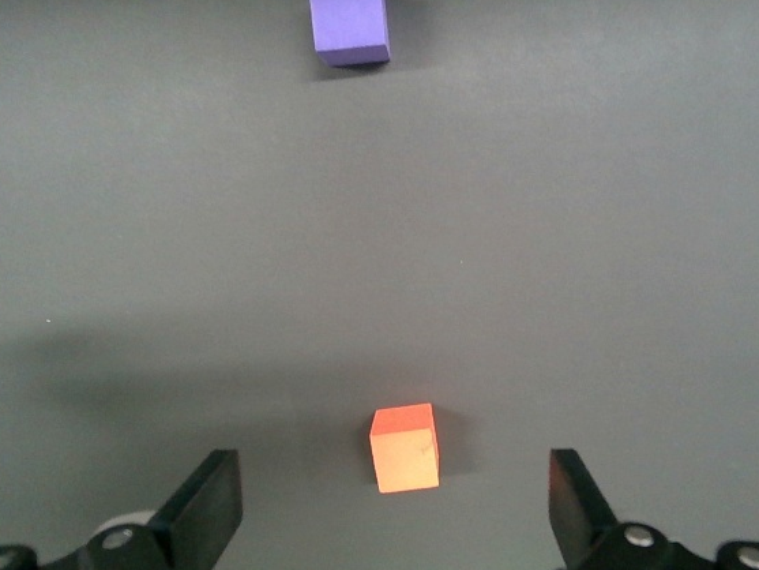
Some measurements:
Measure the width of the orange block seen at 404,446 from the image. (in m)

I'd say 0.067 m.

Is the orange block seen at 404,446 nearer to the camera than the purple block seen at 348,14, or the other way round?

The purple block is the nearer one.

